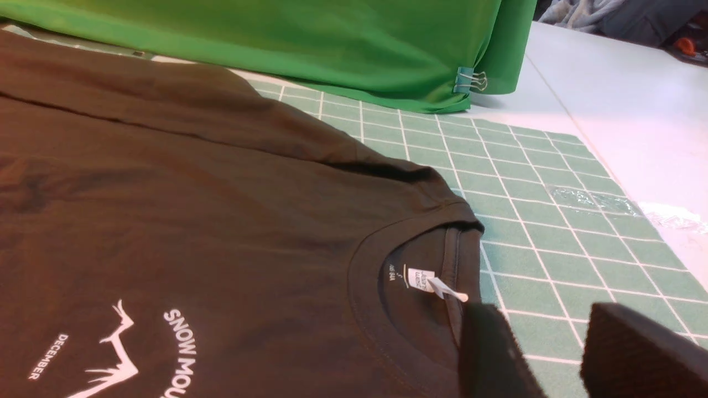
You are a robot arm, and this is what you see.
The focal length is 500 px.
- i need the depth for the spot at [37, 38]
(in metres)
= 0.610
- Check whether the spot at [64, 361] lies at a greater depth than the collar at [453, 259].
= no
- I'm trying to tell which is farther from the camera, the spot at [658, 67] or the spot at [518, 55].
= spot at [658, 67]
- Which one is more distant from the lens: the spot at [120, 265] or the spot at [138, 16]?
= spot at [138, 16]
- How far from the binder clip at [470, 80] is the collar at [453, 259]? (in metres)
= 0.347
